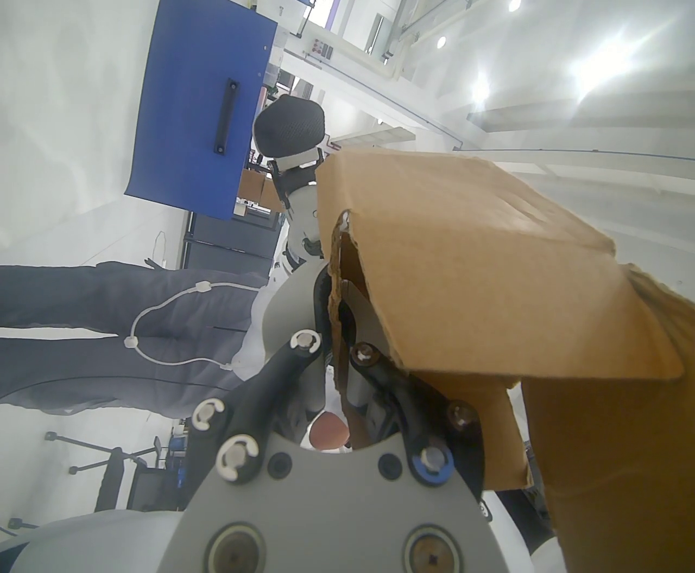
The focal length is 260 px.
Of the two, the surface at (182,46) and the surface at (414,42), which is closest to the camera? surface at (182,46)
What's the 3D distance the surface at (469,134) to the surface at (182,46), in centimeters? Number only. 629.4
The surface at (74,64) vs the surface at (157,248), which is nearer the lens? surface at (74,64)
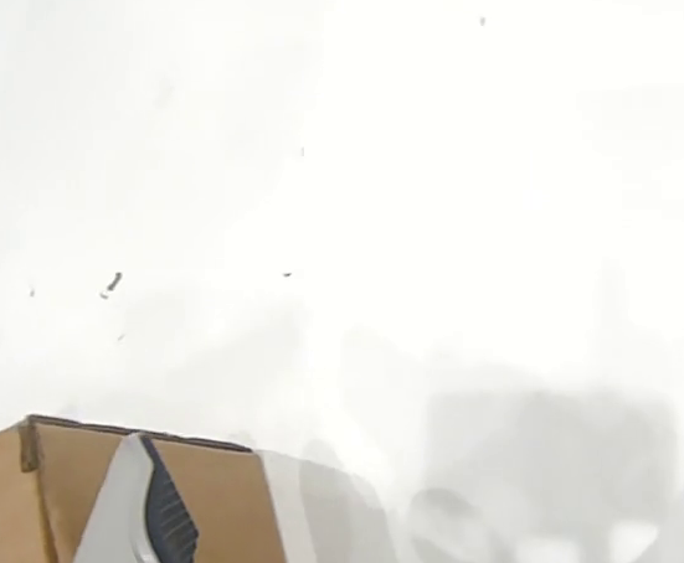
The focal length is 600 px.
Of the two, the surface at (220,495) and the surface at (224,268), which is closest to the camera? surface at (220,495)
What's the 3D distance the surface at (113,450) to the white table near (497,83), in centimeters? Number only. 16.5
The surface at (526,234) vs the surface at (118,416), which is nearer the lens? surface at (526,234)
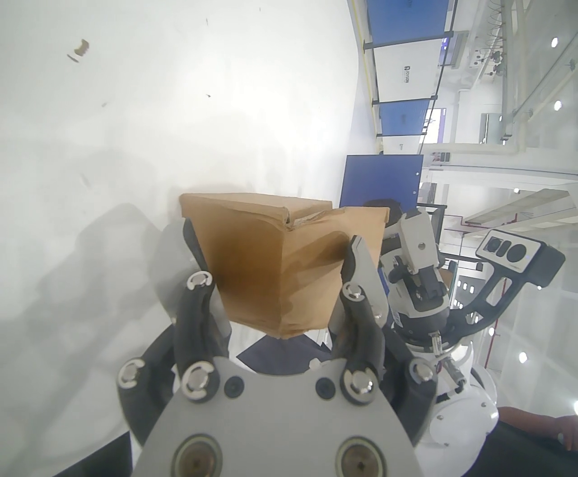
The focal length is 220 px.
Of the two, the carton near (274,270) and the surface at (463,55), which is closest to the camera? carton near (274,270)
What's the 3D distance the small scrap near (82,47) to the carton near (274,270), in centimeters? Number only. 13.2
The small scrap near (82,47) vs the surface at (450,68), which is nearer the lens? small scrap near (82,47)
